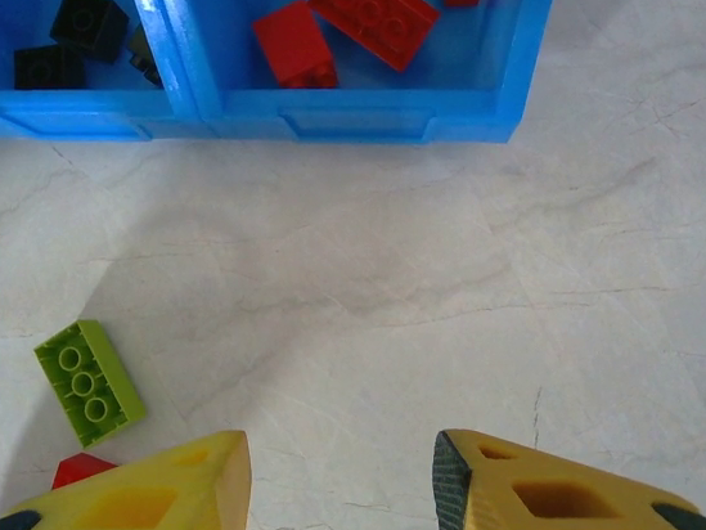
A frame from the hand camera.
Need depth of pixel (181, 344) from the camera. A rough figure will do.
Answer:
Along the camera's viewing axis, pixel (181, 344) is 29 cm out.
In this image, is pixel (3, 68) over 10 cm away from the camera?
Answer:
yes
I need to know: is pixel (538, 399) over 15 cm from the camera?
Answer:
yes
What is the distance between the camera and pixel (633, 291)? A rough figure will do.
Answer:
The photo places pixel (633, 291) at a depth of 27 cm.
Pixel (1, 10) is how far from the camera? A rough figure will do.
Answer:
From where the picture was taken, pixel (1, 10) is about 29 cm away.
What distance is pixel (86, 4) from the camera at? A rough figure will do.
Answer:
From the lens, pixel (86, 4) is about 29 cm away.
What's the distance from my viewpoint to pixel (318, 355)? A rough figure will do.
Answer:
The distance from the camera to pixel (318, 355) is 28 cm.
